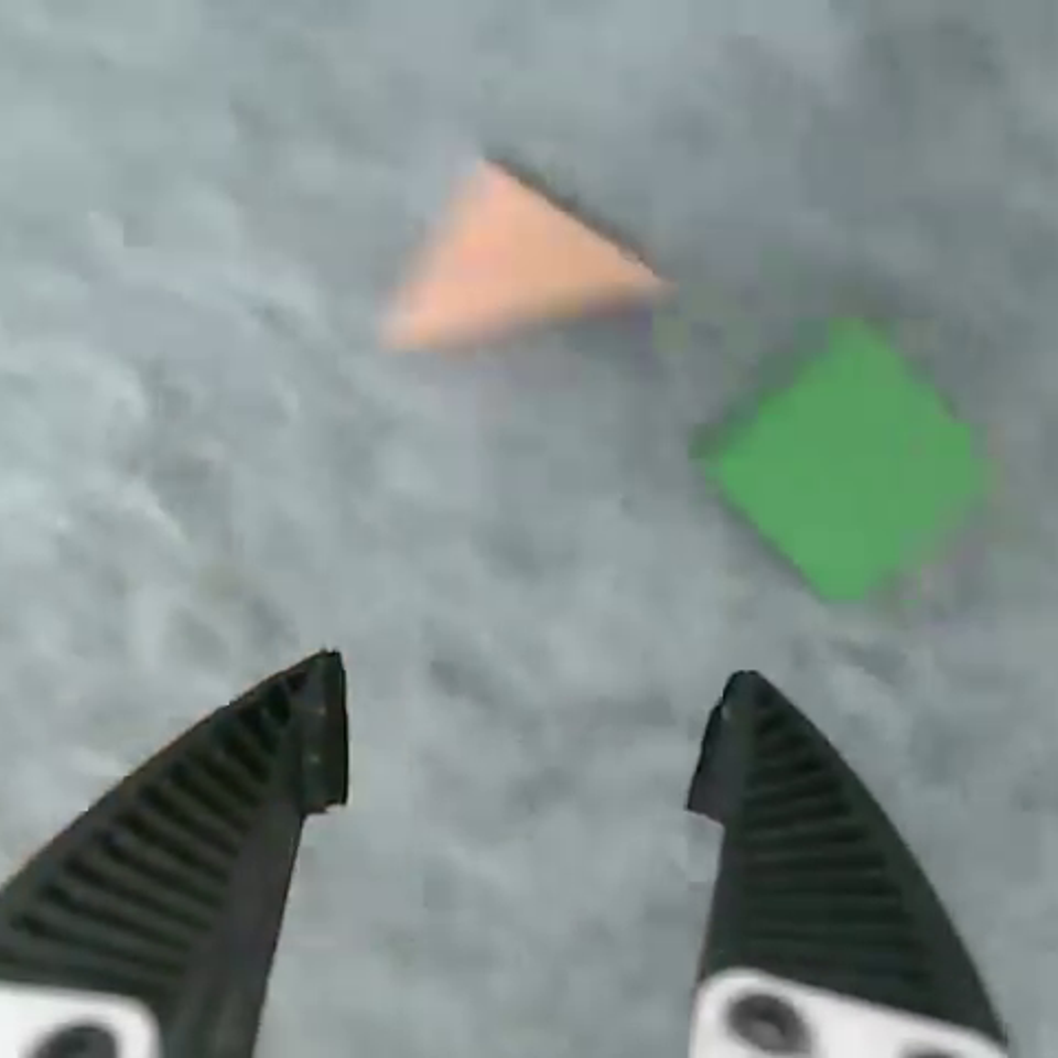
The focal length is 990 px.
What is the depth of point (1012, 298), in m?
0.175
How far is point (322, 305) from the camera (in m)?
0.174
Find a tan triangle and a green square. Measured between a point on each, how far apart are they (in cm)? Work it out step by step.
Tan triangle: pixel (510, 263), depth ~ 17.0 cm
Green square: pixel (854, 468), depth ~ 17.3 cm
Difference in the image plane ~ 6.9 cm
Depth difference = 17.3 - 17.0 = 0.3 cm
Total distance = sqrt(difference in the image plane**2 + depth difference**2) = sqrt(6.9**2 + 0.3**2) = 6.9 cm
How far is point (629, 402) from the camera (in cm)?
17.8
